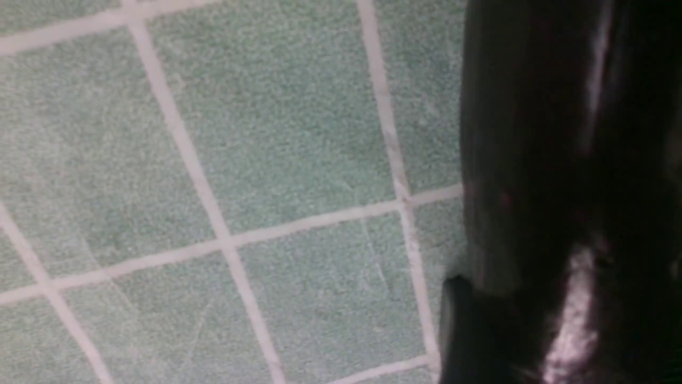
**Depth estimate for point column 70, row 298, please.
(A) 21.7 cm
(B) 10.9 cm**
B

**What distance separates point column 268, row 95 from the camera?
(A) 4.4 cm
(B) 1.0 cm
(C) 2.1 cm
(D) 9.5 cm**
D

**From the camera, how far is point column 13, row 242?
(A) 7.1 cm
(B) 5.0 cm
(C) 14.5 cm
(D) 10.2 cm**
D

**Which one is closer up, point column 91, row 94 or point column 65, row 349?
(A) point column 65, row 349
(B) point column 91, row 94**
B

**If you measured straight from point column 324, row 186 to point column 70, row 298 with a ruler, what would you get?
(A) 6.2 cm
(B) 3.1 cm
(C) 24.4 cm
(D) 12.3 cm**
A

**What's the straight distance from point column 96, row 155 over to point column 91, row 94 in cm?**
1.2 cm.

